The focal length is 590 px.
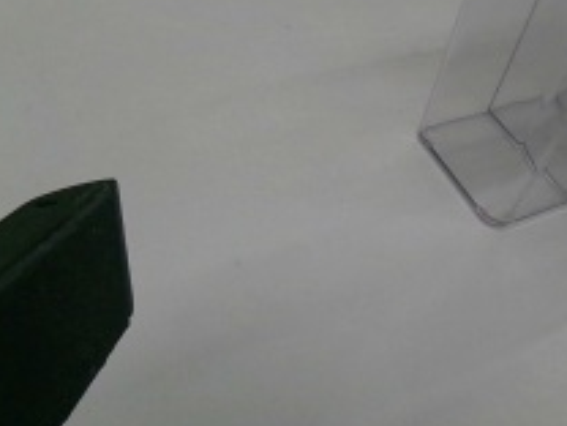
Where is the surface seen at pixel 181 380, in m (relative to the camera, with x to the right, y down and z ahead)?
(-0.029, 0.048, 0.178)

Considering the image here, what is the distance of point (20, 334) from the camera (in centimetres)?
6.9

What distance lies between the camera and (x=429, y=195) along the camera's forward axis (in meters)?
0.231

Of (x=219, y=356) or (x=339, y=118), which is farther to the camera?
(x=339, y=118)

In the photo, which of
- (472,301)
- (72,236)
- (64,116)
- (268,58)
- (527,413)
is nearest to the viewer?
(72,236)

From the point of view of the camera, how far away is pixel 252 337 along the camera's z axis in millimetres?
188

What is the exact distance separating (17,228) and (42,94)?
0.187 m

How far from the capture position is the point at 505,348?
19.1 centimetres

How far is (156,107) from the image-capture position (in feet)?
0.815

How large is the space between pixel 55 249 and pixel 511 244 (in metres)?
0.185

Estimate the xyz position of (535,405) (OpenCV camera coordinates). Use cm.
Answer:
(8.0, 6.1, 17.9)

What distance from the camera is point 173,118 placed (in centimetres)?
24.5

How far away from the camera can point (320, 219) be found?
219mm

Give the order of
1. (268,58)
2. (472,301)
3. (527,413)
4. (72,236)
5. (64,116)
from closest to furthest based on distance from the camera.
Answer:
(72,236) → (527,413) → (472,301) → (64,116) → (268,58)

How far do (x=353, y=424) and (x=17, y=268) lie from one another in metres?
0.127

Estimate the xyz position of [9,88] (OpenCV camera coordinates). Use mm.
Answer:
(-105, -49, 247)

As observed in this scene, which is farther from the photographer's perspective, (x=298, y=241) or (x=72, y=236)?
(x=298, y=241)

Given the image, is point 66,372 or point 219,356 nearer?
point 66,372

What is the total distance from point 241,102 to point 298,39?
0.055 metres

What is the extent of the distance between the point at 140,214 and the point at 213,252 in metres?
0.030

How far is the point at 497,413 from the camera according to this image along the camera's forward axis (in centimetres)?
17.6

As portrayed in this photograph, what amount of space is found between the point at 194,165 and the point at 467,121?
0.106 m

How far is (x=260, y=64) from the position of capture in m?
0.273
